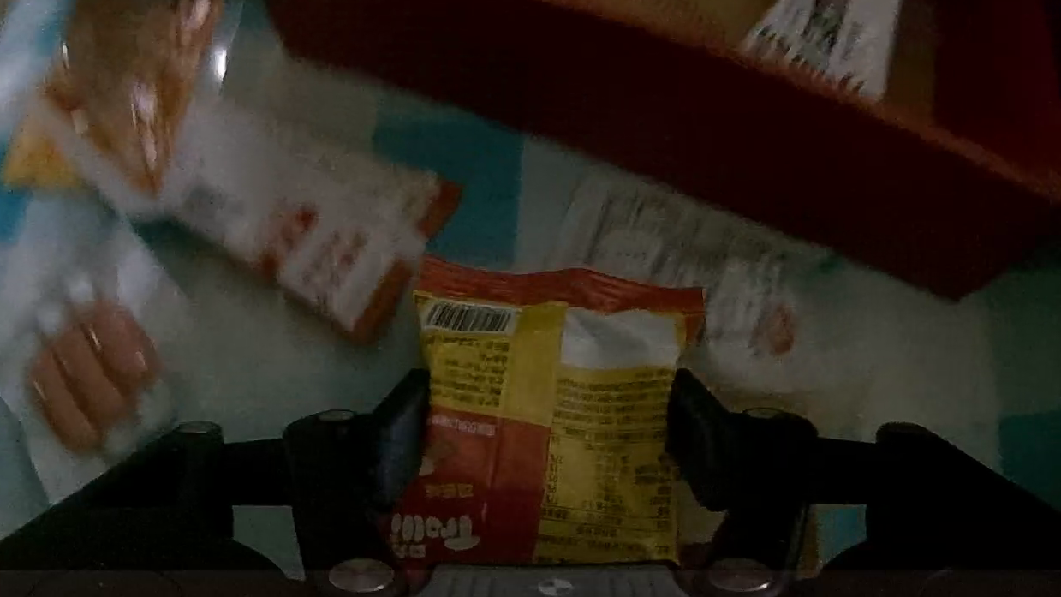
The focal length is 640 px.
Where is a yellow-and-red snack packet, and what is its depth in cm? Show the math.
Location: (557, 371)
Opposite edges: (430, 410), (665, 435)
Size in the image = √((665 − 430)² + (435 − 410)²) = 236 px
True size ≈ 4.8 cm
Distance = focal length × true size / size in the image = 640 × 4.8 / 236 = 13.0 cm
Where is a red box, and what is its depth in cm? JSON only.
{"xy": [642, 71], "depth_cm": 17.3}
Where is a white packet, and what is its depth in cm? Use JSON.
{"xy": [831, 20], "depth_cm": 22.3}
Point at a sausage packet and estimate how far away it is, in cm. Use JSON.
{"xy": [86, 371], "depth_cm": 16.6}
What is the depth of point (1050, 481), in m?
0.164
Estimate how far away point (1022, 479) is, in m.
0.166
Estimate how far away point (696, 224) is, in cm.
20.5
